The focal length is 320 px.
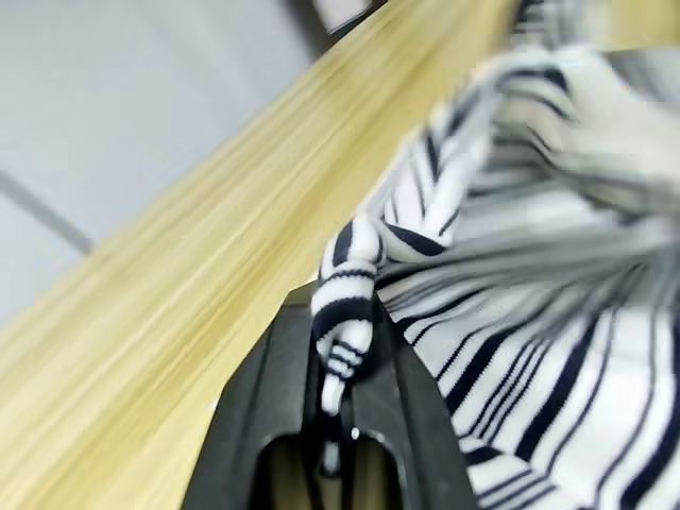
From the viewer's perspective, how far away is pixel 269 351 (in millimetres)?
63

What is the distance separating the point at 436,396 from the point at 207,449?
0.132ft

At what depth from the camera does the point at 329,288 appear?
0.063 metres

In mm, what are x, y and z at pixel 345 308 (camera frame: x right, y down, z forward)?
(0, 7, 61)

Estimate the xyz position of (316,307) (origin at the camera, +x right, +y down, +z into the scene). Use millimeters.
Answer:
(-5, 7, 63)

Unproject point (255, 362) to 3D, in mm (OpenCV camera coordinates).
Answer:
(-17, 17, 61)

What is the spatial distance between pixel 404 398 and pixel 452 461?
0.012m

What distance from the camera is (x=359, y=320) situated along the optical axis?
60 millimetres

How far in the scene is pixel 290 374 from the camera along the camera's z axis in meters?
0.059

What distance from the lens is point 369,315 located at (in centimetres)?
6.1

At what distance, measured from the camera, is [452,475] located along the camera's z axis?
5.0cm

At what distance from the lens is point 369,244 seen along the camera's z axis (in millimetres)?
67

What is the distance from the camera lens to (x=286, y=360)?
0.061m

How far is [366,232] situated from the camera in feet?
0.230
